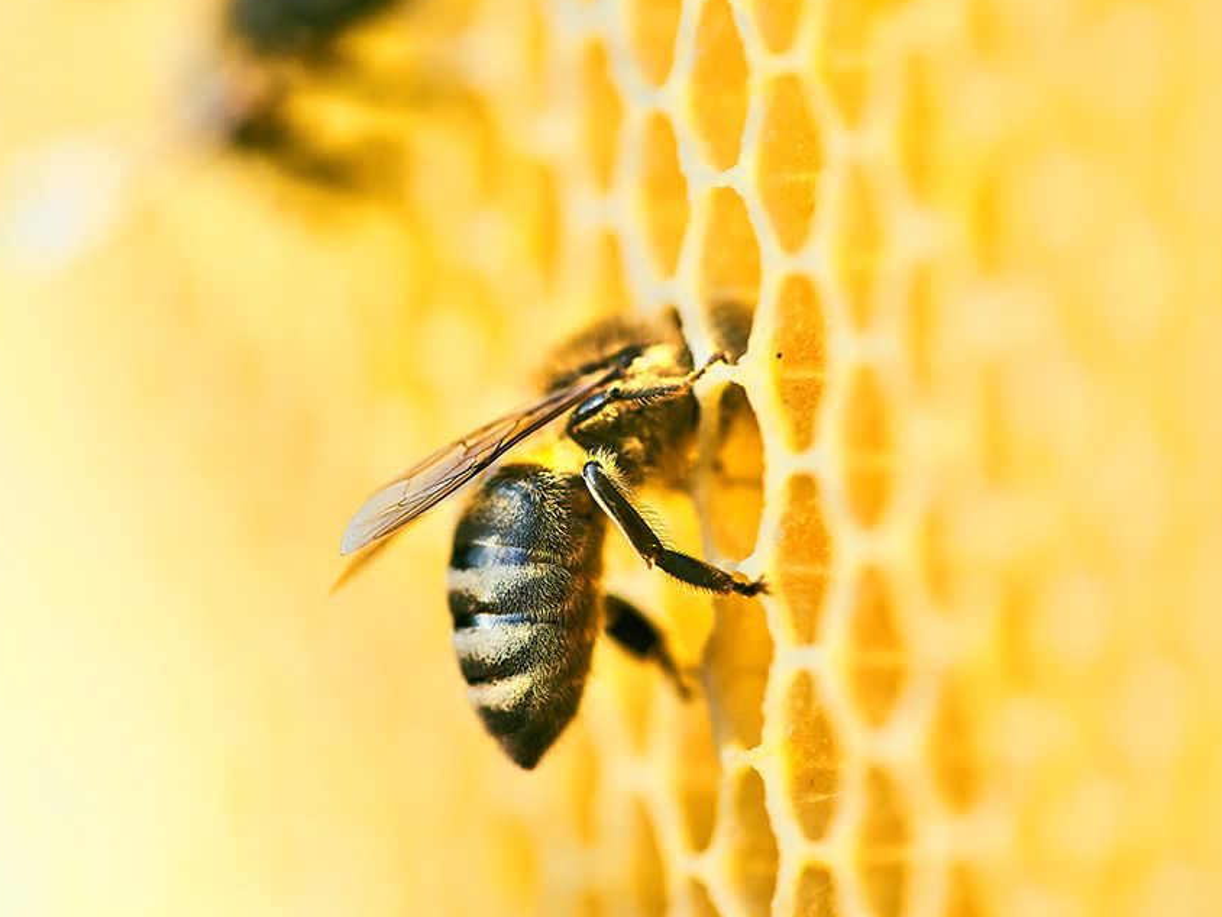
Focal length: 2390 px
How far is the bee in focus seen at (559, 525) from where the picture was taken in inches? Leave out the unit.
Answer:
3
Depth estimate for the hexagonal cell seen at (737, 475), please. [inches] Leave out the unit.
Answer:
3
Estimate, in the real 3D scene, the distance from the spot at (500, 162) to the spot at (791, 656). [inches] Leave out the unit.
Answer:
1
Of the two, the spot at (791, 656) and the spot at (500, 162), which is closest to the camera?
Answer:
spot at (791, 656)
